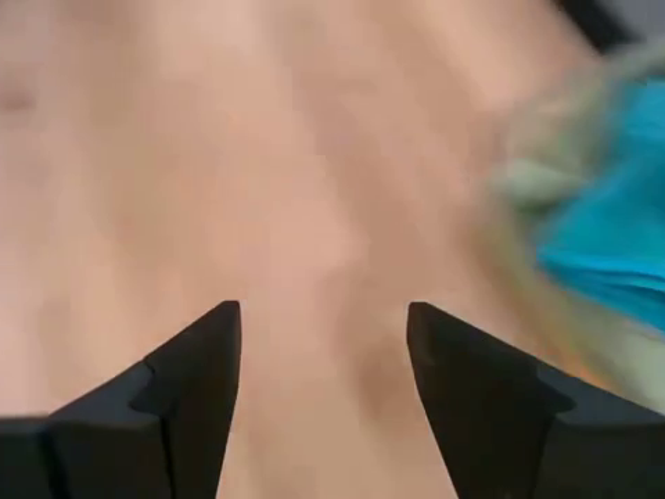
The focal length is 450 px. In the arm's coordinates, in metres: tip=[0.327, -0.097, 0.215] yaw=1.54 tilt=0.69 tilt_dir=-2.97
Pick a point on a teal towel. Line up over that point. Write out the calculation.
Teal towel: pixel (639, 241)
Going straight down, the gripper lands at: (358, 369)
Offset right in the image ≈ 0.175 m
Offset up in the image ≈ 0.072 m
Image right, in the arm's axes = (cos(yaw), sin(yaw)) = (cos(1.54), sin(1.54)) = (0.031, 1.000)
Image up, in the arm's axes = (-sin(yaw), cos(yaw)) = (-1.000, 0.031)
Move = offset right × image right + offset up × image up = 0.175 × (0.031, 1.000) + 0.072 × (-1.000, 0.031) = (-0.067, 0.177) m
Target = tip + move = (0.327, -0.097) + (-0.067, 0.177) = (0.260, 0.080) m
Distance to move = √((-0.067)² + 0.177²) = 0.189 m
Lined up before the move (within 0.02 m)? 0.189 ≥ 0.02, so no
